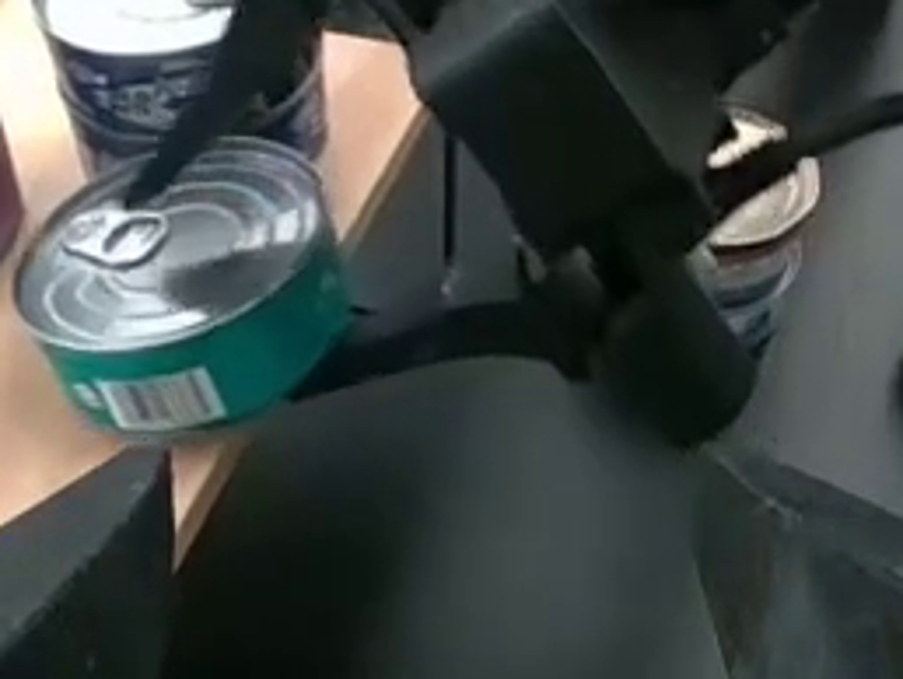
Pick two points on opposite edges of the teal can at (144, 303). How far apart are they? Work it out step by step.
Real size ≈ 8.0 cm
Edge pixels: (31, 334), (339, 251)
Size in the image = √((339 - 31)² + (334 - 251)²) = 319 px
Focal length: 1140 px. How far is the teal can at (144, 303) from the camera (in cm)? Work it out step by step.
Depth = focal length · real size / size in the image = 1140 · 8.0 / 319 = 28.6 cm
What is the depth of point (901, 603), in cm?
7.3
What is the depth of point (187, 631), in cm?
42.0
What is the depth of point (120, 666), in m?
0.087
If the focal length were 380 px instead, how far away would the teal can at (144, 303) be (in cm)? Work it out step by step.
Depth = focal length · real size / size in the image = 380 · 8.0 / 319 = 9.5 cm
